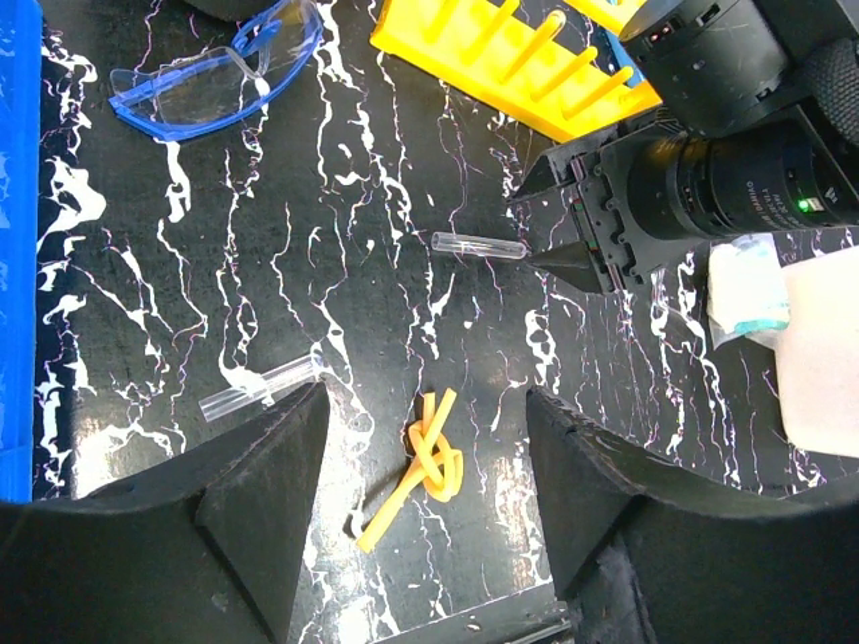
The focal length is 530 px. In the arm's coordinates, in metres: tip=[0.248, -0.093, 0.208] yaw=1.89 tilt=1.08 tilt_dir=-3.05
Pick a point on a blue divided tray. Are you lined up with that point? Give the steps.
Blue divided tray: pixel (16, 220)
Going straight down, the gripper lands at: (302, 405)
Offset right in the picture ~ -0.156 m
Offset up in the picture ~ 0.092 m
Picture right, in the arm's axes = (cos(yaw), sin(yaw)) = (cos(1.89), sin(1.89)) = (-0.314, 0.949)
Picture up, in the arm's axes = (-sin(yaw), cos(yaw)) = (-0.949, -0.314)
Move = offset right * picture right + offset up * picture up = -0.156 * (-0.314, 0.949) + 0.092 * (-0.949, -0.314) = (-0.038, -0.177) m
Target = tip + move = (0.248, -0.093) + (-0.038, -0.177) = (0.210, -0.270) m
Length of the move = sqrt((-0.038)**2 + (-0.177)**2) = 0.181 m
Lined up (within 0.02 m)? 0.181 >= 0.02, so no
